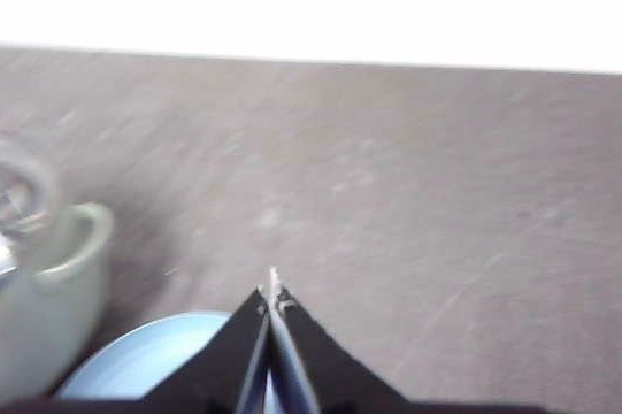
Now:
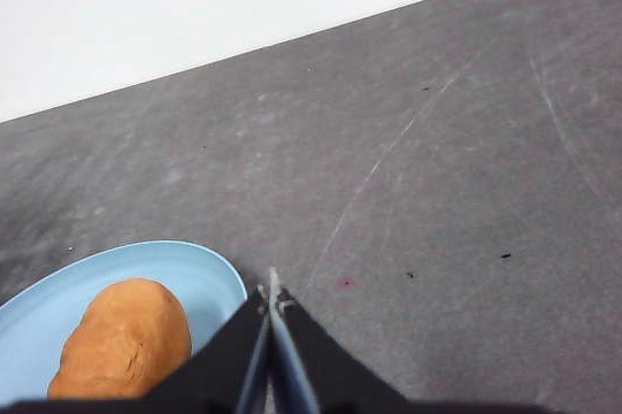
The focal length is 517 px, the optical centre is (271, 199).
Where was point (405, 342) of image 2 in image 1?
out of view
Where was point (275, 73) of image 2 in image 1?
[385, 112]
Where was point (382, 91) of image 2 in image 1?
[482, 196]
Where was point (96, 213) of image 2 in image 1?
[196, 234]
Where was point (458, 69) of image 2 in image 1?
[561, 202]
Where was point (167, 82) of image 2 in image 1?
[278, 70]
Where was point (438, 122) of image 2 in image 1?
[522, 270]
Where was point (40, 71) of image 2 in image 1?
[161, 17]
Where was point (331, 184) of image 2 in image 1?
[408, 303]
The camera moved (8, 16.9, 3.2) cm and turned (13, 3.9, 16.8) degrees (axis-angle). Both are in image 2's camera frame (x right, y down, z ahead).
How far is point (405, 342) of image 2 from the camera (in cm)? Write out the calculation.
Same point in image 1: out of view, so can't triangulate
Depth by eye ≈ 26.4 cm
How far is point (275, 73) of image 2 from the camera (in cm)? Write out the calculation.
Same point in image 1: (385, 112)
Lens distortion: small
Without the rotation = (385, 112) rotated by (-13, -3.9, -16.8) degrees = (335, 206)
Parallax in y = 206 - 73 = 133 px
Pixels from centre = 206 - 199 = 7 px
Depth = (focal length × move down - pixels from centre × move ahead) / parallax = (517 × 16.9 - 7 × 3.2) / 133 = (8737.3 - 22.4) / 133 = 8714.9 / 133 = 65.5 cm
